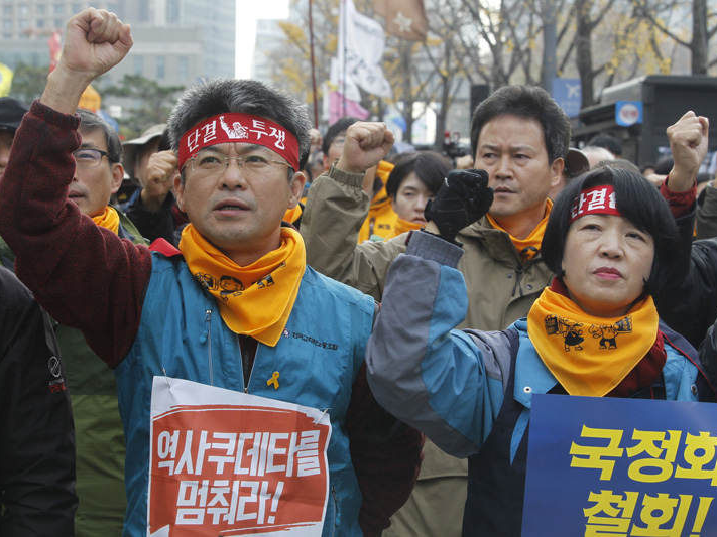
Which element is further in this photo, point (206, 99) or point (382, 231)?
point (382, 231)

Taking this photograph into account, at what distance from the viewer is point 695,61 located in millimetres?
14028

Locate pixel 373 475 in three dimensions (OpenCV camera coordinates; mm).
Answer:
(44, 599, 2309)

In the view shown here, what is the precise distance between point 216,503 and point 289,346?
1.43 ft

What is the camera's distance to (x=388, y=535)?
295cm

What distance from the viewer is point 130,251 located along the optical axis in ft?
6.94

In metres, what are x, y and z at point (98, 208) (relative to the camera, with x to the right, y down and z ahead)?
(-1.03, -0.24, 3.15)

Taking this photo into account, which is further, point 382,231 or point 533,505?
point 382,231

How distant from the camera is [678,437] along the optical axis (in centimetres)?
203

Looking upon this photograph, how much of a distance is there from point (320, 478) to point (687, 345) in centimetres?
110

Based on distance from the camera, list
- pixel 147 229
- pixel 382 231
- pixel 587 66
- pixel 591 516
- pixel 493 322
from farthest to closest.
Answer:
1. pixel 587 66
2. pixel 382 231
3. pixel 147 229
4. pixel 493 322
5. pixel 591 516

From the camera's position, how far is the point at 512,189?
3151mm

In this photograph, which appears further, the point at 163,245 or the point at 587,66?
the point at 587,66

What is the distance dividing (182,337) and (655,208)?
1384mm

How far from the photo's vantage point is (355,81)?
12195mm

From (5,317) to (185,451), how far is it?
1.89 ft

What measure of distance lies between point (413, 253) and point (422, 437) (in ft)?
2.25

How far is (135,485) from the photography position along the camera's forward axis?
2058 mm

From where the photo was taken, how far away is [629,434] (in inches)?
79.8

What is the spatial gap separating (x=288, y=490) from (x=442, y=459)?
3.18 feet

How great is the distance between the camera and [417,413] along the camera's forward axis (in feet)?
6.40

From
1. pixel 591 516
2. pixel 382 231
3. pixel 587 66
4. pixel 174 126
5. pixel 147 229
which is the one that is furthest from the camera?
pixel 587 66

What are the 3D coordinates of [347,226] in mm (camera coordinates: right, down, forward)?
(-40, -153, 2879)
